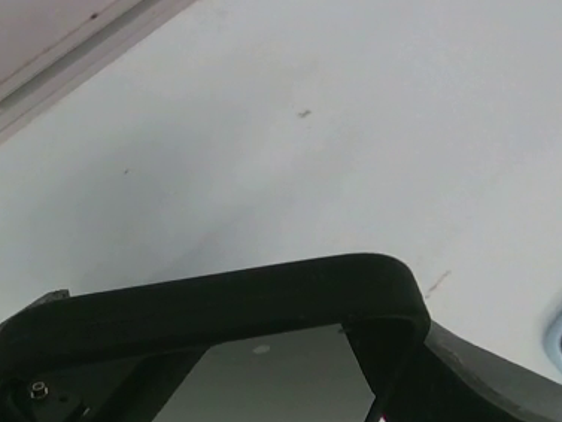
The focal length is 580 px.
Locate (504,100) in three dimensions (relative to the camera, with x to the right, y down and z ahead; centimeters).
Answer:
(15.6, -7.7, 42.7)

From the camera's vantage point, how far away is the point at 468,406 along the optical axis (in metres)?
0.087

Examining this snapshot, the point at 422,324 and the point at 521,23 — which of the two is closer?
the point at 422,324

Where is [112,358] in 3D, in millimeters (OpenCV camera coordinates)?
(-27, 24, 92)

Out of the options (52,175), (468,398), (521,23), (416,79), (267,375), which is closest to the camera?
(468,398)

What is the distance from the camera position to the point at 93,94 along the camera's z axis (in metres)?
0.355

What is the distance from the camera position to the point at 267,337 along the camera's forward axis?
9.6cm

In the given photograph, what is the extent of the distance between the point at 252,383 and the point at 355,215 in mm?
277

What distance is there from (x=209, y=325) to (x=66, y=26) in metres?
0.358

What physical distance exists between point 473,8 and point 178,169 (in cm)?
24.9

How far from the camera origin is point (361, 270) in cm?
10.2

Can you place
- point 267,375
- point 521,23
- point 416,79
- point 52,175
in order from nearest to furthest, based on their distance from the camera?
point 267,375
point 52,175
point 416,79
point 521,23

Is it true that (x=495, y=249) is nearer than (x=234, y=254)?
No

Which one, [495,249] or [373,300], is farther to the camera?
[495,249]

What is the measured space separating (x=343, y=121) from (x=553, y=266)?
0.173 m

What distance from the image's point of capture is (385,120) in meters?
0.400

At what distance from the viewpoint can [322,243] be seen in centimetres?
37.1

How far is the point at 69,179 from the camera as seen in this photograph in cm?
34.0

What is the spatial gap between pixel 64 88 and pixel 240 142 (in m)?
0.116

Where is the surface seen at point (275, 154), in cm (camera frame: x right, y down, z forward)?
(-0.5, -3.6, 37.6)

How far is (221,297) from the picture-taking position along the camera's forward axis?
0.097m

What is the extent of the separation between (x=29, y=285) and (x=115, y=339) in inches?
10.33

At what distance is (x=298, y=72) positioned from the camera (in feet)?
1.287
